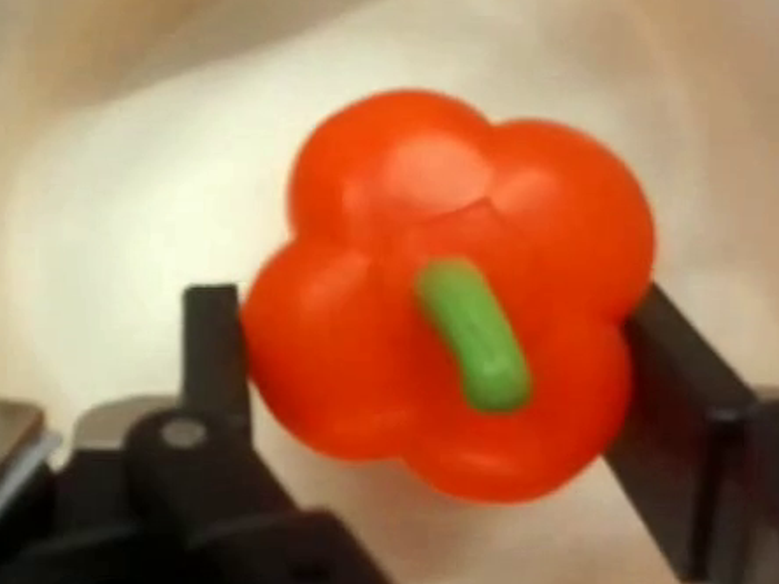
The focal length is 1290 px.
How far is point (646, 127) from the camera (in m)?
0.197
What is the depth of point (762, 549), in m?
0.111
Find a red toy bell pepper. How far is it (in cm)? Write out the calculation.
Location: (395, 202)
Opposite edges: (400, 466), (510, 122)
Apparent size = √((510 − 400)² + (466 − 122)²) = 361 px
Physical size ≈ 4.3 cm
Depth = focal length × physical size ÷ apparent size = 1290 × 4.3 ÷ 361 = 15.4 cm
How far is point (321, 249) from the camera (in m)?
0.151
